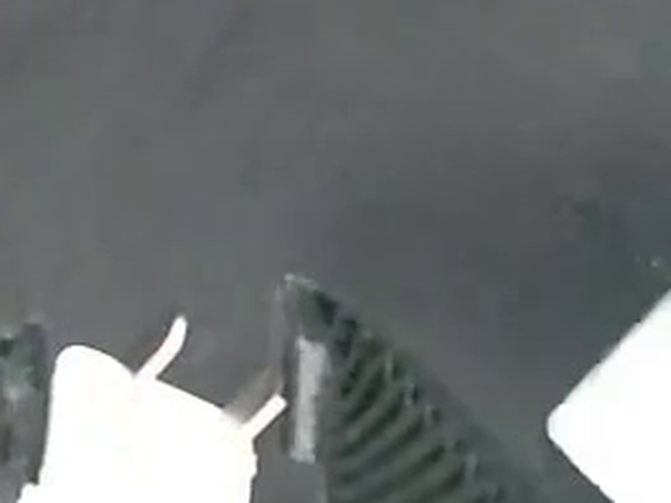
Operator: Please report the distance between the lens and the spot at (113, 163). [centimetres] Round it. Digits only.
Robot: 18
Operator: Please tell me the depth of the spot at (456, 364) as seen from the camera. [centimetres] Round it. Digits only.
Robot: 21
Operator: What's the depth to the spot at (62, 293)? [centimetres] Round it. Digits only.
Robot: 19
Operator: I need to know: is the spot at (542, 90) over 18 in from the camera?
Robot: no
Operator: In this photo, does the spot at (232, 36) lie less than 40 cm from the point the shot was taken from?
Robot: yes
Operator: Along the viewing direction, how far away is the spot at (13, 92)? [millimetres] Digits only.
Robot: 177
